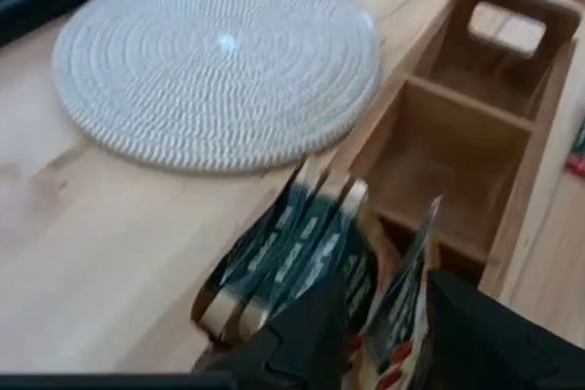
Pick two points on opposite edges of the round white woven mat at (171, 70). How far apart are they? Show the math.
Actual size ≈ 18.9 cm
Endpoints: (53, 70), (381, 70)
Apparent size = 381 - 53 = 328 px
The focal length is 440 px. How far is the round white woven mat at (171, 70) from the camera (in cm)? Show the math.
Distance = focal length * actual size / apparent size = 440 * 18.9 / 328 = 25.4 cm
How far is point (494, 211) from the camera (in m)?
0.214
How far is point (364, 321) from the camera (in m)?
0.133
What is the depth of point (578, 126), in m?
0.273
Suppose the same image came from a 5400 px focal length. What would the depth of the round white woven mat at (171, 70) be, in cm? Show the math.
Distance = focal length * actual size / apparent size = 5400 * 18.9 / 328 = 311.2 cm
